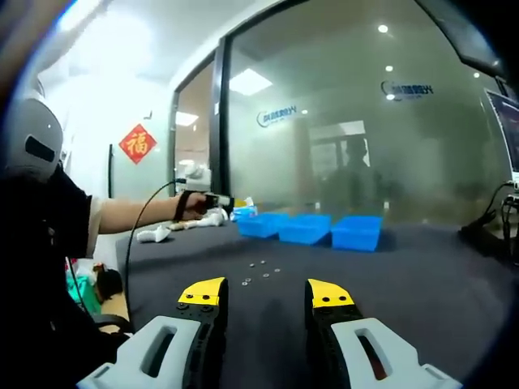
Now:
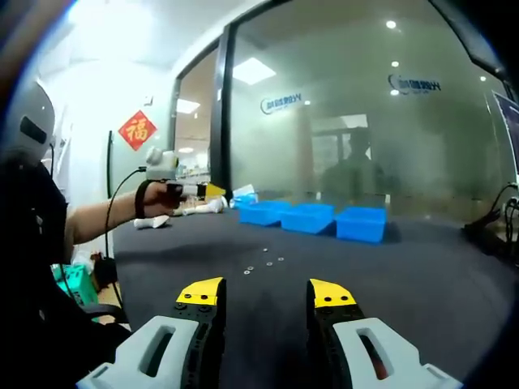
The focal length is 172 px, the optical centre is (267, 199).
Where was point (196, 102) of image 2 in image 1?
[194, 114]
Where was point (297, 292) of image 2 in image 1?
[294, 299]
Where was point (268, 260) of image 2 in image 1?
[264, 272]
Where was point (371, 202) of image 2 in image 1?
[370, 209]
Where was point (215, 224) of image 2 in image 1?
[215, 236]
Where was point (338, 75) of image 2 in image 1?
[332, 84]
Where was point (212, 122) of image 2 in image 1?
[211, 135]
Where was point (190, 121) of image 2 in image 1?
[189, 134]
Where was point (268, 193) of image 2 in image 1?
[266, 205]
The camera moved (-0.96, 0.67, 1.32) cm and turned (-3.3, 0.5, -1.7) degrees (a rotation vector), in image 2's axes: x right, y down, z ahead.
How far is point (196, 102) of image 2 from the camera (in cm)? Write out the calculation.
Match in image 1: (194, 114)
Lens distortion: too large to triangulate
Depth ≈ 132.4 cm
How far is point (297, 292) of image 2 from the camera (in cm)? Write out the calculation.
Match in image 1: (294, 299)
Lens distortion: too large to triangulate
Depth ≈ 19.4 cm
